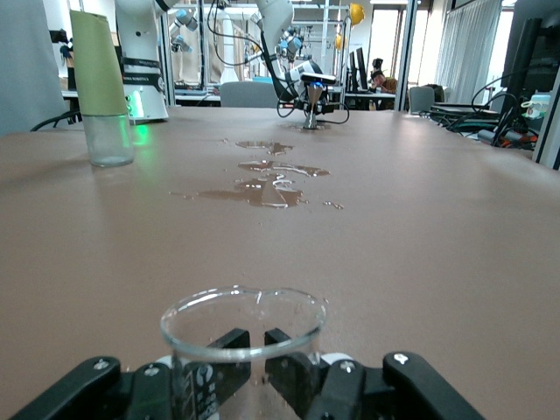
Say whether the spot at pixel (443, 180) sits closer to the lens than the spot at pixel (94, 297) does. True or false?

False.

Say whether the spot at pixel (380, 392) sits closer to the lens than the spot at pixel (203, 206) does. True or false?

True.

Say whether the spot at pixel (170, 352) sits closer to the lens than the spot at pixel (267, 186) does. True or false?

True.

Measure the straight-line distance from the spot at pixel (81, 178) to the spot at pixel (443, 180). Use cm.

56.4 cm.

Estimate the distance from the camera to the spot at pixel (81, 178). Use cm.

51.2 cm.

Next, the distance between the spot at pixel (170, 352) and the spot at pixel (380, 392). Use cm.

13.6 cm.

